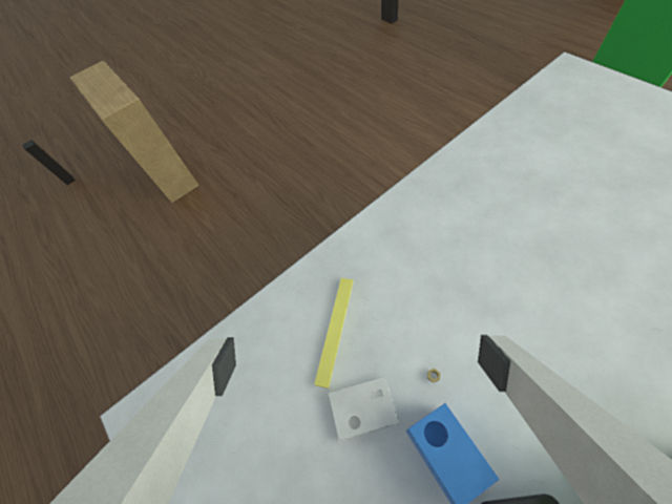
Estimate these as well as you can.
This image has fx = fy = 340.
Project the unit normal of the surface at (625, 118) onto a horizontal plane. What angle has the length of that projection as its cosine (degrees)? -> 90
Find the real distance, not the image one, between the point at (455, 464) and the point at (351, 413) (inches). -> 4
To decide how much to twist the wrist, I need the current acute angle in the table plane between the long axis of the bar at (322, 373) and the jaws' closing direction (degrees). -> 76
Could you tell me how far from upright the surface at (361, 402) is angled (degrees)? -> 90
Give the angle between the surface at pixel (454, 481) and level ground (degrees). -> 0
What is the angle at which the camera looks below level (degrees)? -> 59
